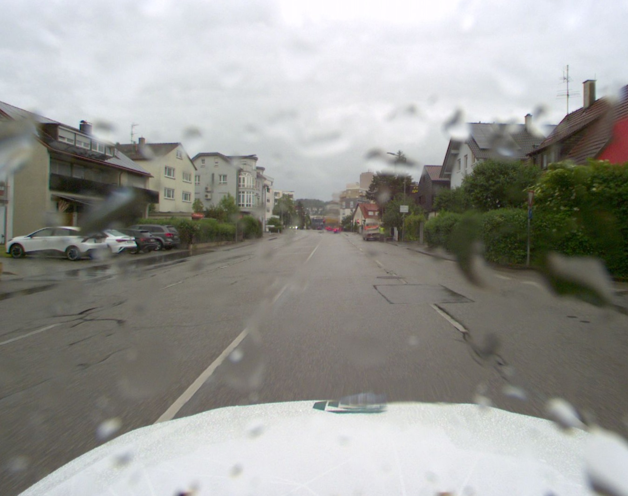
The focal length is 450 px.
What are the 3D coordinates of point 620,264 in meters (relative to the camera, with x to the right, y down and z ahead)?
(11.90, 0.62, 16.73)

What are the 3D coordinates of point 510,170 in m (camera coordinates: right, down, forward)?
(9.26, -3.57, 20.39)

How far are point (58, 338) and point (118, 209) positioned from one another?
32473 mm

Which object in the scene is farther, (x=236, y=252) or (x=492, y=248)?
(x=236, y=252)

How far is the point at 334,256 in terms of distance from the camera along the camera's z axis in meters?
23.7

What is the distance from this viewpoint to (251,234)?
57123 millimetres

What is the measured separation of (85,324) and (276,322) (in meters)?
3.13

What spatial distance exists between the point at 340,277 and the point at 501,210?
9520 mm

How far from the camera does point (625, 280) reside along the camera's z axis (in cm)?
1644

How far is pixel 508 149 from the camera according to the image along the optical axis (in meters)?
35.4

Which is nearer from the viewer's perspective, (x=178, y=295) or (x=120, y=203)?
(x=178, y=295)

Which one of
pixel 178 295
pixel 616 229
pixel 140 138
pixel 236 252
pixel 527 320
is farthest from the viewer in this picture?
pixel 140 138

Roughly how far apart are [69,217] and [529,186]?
100ft

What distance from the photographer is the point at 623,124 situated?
20.2 metres

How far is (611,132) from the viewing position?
2065 cm

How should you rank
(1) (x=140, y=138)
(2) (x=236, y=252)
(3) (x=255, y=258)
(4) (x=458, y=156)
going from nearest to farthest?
1. (3) (x=255, y=258)
2. (2) (x=236, y=252)
3. (4) (x=458, y=156)
4. (1) (x=140, y=138)

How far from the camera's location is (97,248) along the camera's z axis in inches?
853

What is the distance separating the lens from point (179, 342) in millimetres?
6435

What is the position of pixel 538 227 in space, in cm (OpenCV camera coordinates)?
(930, -81, 1802)

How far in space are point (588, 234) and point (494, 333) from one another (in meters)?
17.8

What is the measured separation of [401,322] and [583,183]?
1402 centimetres

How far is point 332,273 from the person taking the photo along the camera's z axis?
15.8 metres

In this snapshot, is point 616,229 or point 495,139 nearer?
point 616,229
